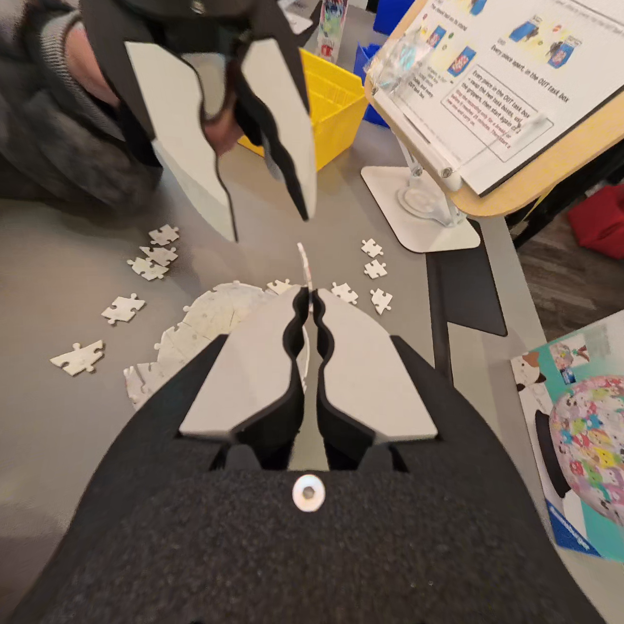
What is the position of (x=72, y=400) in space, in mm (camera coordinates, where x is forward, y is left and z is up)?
(230, 211, -78)

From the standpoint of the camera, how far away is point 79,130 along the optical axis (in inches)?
8.73

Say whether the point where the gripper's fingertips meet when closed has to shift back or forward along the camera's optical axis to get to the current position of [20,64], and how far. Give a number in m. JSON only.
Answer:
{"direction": "forward", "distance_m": 0.050}

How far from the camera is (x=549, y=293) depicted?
1.500 metres

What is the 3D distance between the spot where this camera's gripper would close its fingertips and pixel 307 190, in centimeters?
6.3

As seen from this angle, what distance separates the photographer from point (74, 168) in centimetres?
24.0

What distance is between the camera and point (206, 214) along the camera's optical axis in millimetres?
138

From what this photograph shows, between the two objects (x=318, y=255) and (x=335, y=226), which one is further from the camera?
(x=335, y=226)

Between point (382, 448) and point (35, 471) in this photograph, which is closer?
point (382, 448)

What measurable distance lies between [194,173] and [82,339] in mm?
233

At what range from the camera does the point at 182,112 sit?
0.126 metres

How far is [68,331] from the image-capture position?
0.849 ft

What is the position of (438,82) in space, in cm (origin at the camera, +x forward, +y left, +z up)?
(33.4, -16.2, 29.4)

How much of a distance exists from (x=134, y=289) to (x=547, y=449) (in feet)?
1.577

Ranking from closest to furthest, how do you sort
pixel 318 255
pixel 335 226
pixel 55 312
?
pixel 55 312 → pixel 318 255 → pixel 335 226

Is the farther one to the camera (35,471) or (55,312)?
(55,312)

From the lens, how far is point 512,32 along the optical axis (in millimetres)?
282

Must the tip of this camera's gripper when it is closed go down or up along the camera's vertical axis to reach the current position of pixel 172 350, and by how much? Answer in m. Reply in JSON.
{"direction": "down", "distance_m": 0.041}

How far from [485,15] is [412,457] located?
1.582ft

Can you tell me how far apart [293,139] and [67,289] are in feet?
0.962

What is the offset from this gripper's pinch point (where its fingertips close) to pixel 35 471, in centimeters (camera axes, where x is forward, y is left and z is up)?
(5.9, 21.3, -13.3)

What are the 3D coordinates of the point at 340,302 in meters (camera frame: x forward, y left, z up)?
(0.113, -0.012, 0.004)

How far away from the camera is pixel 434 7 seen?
0.347 m

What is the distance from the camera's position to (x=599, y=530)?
220 mm

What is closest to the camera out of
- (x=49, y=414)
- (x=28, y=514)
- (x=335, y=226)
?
(x=28, y=514)

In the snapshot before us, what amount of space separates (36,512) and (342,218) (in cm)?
45.9

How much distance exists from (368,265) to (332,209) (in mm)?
126
